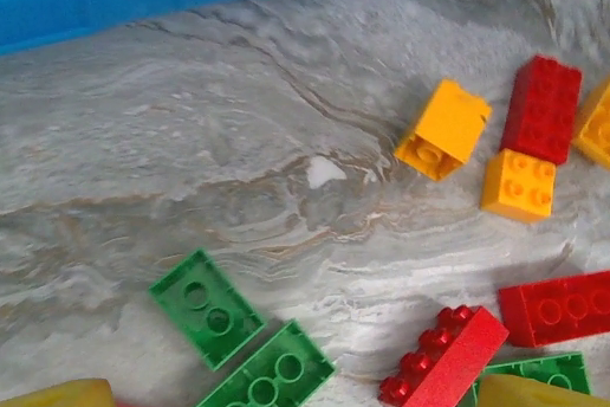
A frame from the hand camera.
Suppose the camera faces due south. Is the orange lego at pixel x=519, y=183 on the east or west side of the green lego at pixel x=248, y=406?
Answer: west
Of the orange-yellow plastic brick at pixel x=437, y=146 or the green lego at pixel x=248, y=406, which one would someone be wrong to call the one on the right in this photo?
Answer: the green lego
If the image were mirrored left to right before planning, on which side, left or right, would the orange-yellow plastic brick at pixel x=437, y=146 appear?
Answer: left
